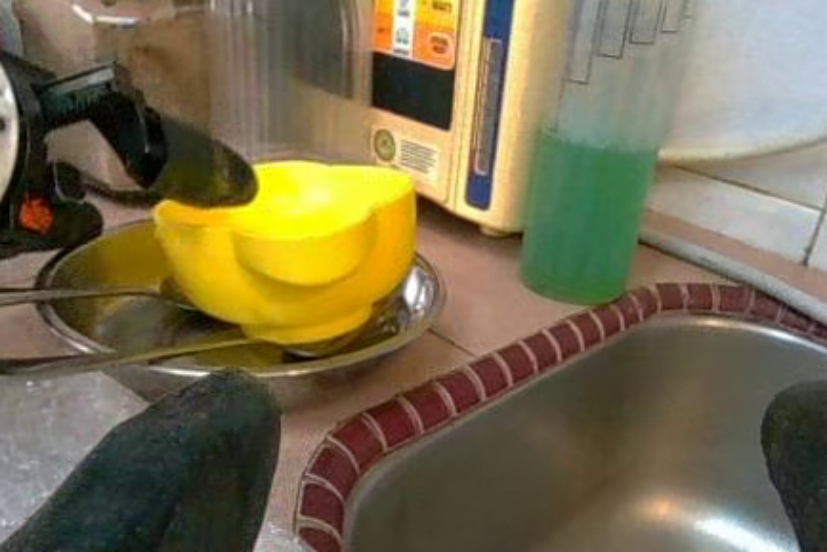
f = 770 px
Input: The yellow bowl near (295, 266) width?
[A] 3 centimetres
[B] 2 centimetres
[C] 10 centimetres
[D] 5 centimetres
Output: C
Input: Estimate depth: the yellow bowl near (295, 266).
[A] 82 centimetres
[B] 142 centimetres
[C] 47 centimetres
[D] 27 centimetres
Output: D
